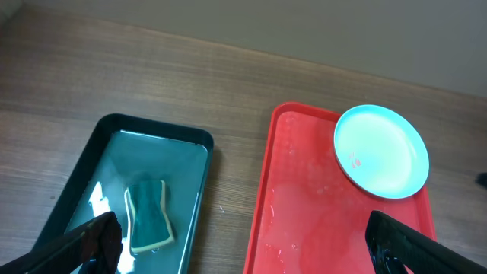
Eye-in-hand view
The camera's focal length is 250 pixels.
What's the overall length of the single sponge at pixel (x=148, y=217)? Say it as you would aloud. nine centimetres
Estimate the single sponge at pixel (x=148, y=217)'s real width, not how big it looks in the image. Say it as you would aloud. five centimetres
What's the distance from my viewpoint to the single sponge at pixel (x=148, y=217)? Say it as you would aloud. thirty-four centimetres
